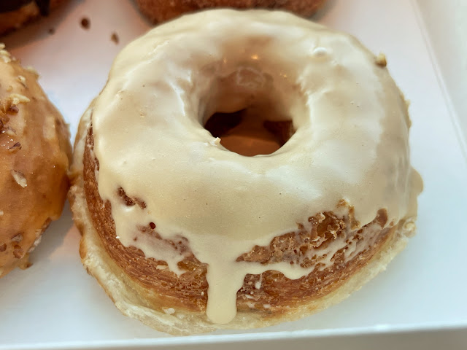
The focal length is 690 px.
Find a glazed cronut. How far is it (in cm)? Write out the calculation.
Location: (258, 290)
Edges: (83, 252), (387, 246)
Apparent span = sqrt((387 - 83)^2 + (252 - 246)^2) = 304 px
Real span: about 7.8 cm
Distance from the camera = focal length * real span / apparent span = 690 * 7.8 / 304 = 17.7 cm
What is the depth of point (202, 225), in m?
0.166
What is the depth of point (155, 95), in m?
0.180
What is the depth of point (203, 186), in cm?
16.7
